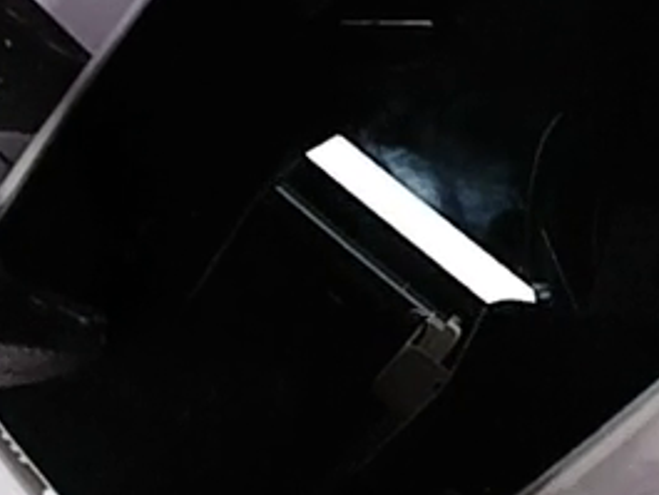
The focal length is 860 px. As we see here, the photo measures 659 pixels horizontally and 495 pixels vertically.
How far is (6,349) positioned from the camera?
87 millimetres

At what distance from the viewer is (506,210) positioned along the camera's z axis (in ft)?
0.303

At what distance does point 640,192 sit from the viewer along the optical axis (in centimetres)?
8.8

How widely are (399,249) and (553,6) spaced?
32 mm

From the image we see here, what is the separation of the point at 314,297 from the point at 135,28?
4.1 centimetres

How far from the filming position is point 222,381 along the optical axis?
0.105 meters

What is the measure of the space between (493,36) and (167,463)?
0.068 meters

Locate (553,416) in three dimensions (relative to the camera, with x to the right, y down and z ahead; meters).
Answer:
(0.025, 0.020, 0.096)

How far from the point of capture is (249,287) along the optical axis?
4.05 inches

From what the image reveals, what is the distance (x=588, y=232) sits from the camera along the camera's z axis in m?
0.090

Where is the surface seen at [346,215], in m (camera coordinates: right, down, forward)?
(0.002, -0.004, 0.098)

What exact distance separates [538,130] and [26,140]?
78mm

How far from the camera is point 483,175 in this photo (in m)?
0.092

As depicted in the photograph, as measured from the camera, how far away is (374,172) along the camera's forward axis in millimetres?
96

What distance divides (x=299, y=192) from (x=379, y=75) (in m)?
0.016

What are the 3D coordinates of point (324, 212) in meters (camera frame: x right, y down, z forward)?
(-0.001, -0.004, 0.099)

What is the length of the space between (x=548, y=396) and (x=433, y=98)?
0.036m

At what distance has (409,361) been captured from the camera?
0.322ft
